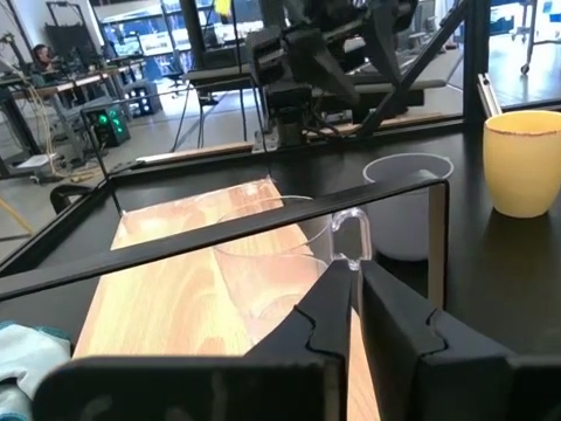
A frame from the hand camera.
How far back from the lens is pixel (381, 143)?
73.2 centimeters
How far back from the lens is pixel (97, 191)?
72.6 centimeters
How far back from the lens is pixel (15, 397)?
27.8 centimeters
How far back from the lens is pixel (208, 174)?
73.6 centimeters
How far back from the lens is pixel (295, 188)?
59.7 centimeters
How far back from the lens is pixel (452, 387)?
4.6 centimeters
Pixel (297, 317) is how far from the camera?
7.1 centimeters
